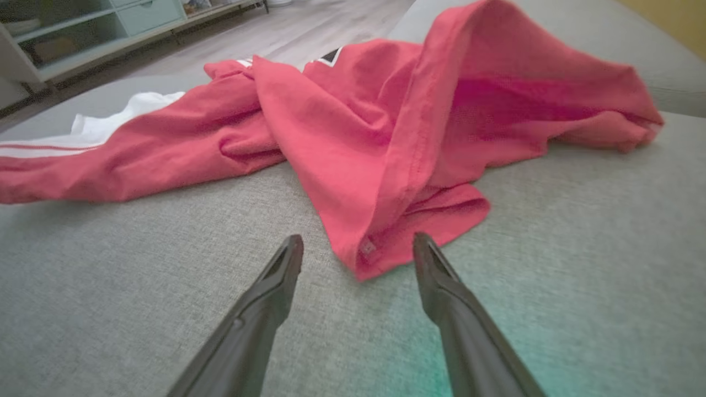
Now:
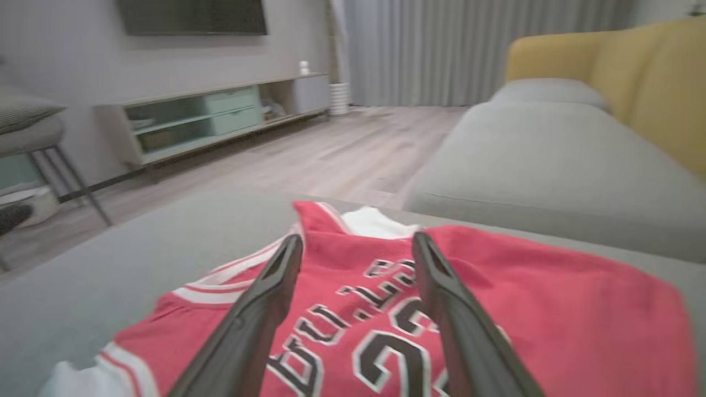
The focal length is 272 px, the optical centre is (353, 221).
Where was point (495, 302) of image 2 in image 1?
[480, 149]
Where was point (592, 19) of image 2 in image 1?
out of view
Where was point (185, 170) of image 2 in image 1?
[98, 85]
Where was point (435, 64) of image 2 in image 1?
out of view
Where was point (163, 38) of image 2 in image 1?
out of view
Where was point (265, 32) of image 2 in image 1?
out of view
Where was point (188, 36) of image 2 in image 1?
out of view
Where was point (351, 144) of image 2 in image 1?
[298, 39]
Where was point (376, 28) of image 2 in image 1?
out of view
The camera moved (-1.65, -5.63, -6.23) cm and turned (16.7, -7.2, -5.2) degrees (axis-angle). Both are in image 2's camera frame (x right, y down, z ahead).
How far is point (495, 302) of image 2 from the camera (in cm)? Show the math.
In image 1: (480, 149)
Lens distortion: small
Corrected for the turn = (480, 149) rotated by (-16.7, 7.2, 5.2) degrees = (523, 242)
Disparity in y = 242 − 302 = -60 px
Pixels from centre = 242 − 221 = 21 px
Depth = (focal length × move down − pixels from centre × move ahead) / disparity = (272 × (-5.63) − 21 × (-6.23)) / (-60) = (-1531.36 − (-130.83)) / (-60) = -1400.53 / (-60) = 23.3 cm
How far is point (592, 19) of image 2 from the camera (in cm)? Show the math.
In image 1: out of view, so can't triangulate
Depth ≈ 239.8 cm
